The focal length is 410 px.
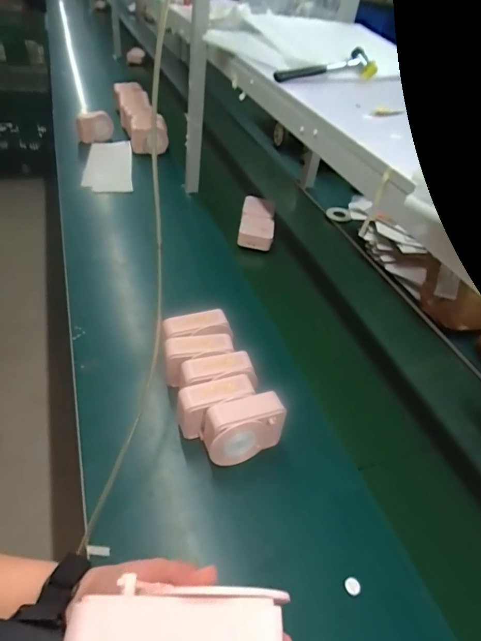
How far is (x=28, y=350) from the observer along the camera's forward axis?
1.700m

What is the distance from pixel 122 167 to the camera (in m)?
1.349

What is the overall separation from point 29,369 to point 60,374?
0.135 meters

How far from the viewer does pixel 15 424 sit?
161.7cm

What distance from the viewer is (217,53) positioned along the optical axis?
3.305ft

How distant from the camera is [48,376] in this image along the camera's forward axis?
1.676 meters

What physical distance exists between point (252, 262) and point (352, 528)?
743mm

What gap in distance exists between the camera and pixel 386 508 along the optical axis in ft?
2.232

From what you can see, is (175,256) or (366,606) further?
(175,256)

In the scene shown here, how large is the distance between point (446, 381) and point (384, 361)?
184mm

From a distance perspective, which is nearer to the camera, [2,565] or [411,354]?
[2,565]

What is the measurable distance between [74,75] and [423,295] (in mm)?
2352

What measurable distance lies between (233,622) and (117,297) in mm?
812

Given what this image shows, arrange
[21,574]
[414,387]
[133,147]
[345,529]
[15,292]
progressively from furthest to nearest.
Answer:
[15,292] > [133,147] > [414,387] > [345,529] > [21,574]

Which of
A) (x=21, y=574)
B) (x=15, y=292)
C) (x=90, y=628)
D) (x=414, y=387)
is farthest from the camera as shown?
(x=15, y=292)

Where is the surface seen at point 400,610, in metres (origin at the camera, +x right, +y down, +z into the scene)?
(0.223, 0.405, 0.575)

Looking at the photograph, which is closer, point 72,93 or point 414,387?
point 414,387

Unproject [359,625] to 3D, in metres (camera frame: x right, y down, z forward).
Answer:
(0.159, 0.406, 0.548)

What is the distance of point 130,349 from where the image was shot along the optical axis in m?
0.853

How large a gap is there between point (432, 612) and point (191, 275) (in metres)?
0.937

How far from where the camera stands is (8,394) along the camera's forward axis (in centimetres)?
163.5

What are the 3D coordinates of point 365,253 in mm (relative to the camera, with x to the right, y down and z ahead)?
(362, -195, 1188)

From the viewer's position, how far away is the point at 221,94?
1.089 meters
